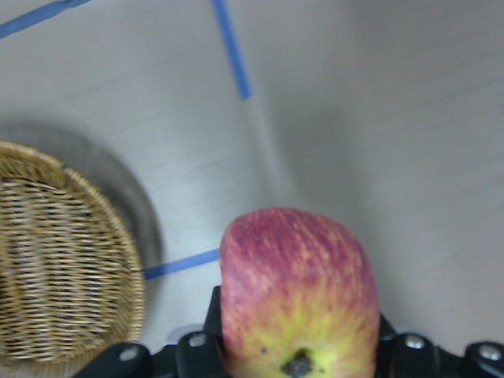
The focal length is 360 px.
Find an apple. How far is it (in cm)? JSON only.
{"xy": [300, 309], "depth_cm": 10.7}
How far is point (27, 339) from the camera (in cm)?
33.7
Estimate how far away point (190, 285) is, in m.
0.331
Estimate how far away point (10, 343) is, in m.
0.337
